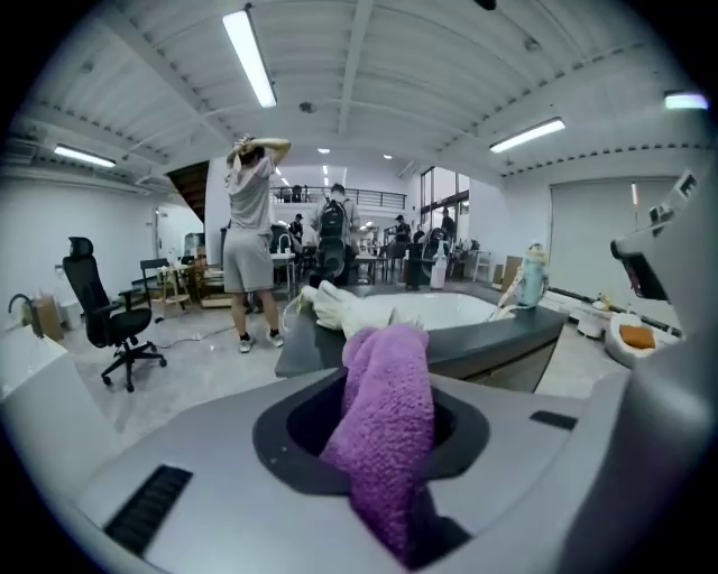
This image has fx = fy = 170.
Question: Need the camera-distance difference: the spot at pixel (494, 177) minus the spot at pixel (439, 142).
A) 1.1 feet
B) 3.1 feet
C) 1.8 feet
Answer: C

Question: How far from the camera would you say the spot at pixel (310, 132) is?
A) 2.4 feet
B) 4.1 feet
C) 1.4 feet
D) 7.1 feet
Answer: D

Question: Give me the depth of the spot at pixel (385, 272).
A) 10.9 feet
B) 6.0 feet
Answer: A

